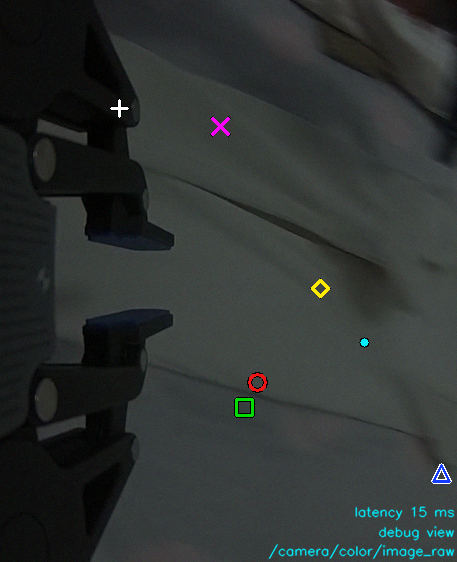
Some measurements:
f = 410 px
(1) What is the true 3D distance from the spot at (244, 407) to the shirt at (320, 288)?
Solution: 4.6 in
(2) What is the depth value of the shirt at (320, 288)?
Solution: 13.0 in
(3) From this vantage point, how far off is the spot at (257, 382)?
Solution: 11.4 in
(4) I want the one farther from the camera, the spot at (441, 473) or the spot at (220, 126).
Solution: the spot at (441, 473)
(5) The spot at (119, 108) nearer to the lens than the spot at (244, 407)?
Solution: yes
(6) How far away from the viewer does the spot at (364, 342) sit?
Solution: 13.4 in
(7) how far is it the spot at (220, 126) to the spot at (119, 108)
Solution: 9.8 in
